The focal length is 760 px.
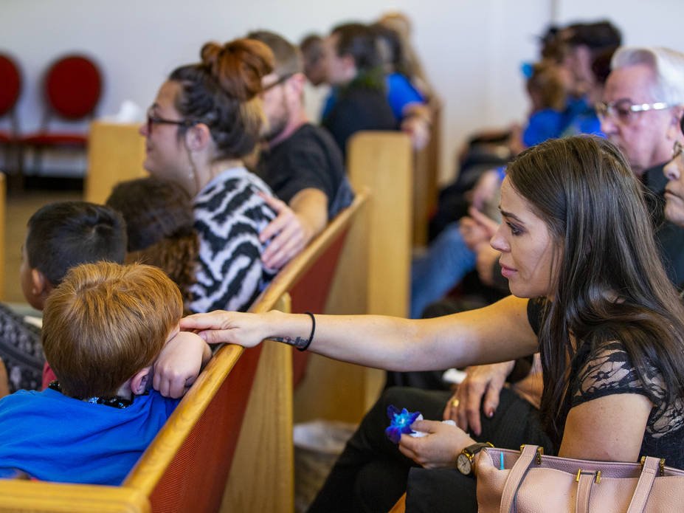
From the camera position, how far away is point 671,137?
216 centimetres

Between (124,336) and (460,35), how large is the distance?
6949mm

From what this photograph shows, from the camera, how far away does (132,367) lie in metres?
1.16

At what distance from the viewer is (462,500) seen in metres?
1.28

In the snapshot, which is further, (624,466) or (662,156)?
(662,156)

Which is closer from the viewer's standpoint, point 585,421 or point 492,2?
point 585,421

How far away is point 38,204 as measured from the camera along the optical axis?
265 inches

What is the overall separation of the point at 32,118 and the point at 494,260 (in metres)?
6.22

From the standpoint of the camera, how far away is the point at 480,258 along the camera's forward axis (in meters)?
2.59

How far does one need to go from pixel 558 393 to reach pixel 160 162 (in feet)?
4.20

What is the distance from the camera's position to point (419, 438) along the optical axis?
4.72ft

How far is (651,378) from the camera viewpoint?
1158mm

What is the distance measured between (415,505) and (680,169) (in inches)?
37.3

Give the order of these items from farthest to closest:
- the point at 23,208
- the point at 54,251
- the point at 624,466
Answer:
the point at 23,208, the point at 54,251, the point at 624,466

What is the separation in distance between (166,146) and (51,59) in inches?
245

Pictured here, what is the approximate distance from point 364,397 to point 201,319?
1884mm

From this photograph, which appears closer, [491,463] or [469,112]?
[491,463]

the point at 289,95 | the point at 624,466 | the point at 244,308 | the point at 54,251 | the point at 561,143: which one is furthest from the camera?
the point at 289,95

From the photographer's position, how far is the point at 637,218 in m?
1.25

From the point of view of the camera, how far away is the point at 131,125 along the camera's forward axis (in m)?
3.30

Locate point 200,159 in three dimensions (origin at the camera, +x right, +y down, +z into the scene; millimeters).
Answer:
(-381, -260, 2056)

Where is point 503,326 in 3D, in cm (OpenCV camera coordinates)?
(33, 14, 157)

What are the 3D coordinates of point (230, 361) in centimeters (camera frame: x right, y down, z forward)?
(-17, 16, 118)
